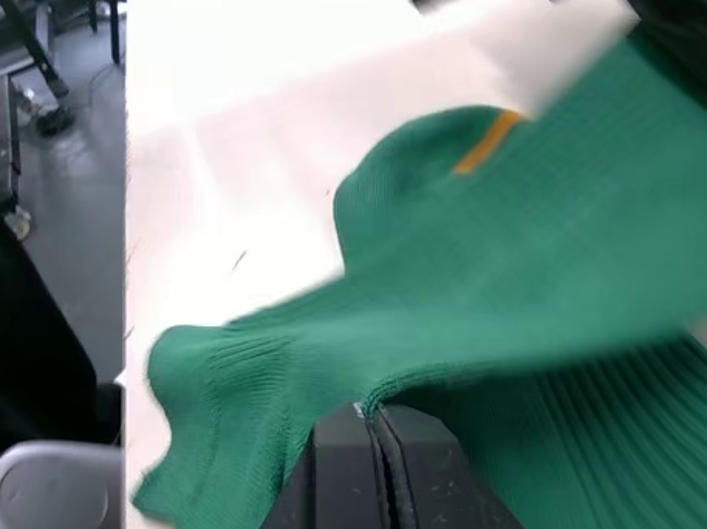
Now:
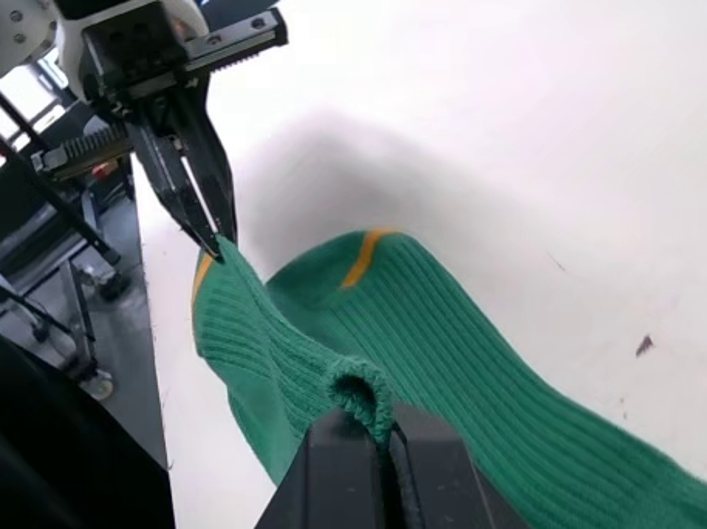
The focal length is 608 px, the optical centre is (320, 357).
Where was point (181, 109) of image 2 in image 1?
out of view
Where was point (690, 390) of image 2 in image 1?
out of view
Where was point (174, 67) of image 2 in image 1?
out of view
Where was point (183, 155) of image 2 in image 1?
out of view
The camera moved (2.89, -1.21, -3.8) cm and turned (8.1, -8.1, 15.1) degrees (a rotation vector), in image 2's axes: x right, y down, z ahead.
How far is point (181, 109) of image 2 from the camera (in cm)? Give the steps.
In image 1: out of view, so can't triangulate
Depth ≈ 24.1 cm
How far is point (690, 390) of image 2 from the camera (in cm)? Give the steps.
In image 1: out of view, so can't triangulate
Depth ≈ 14.7 cm
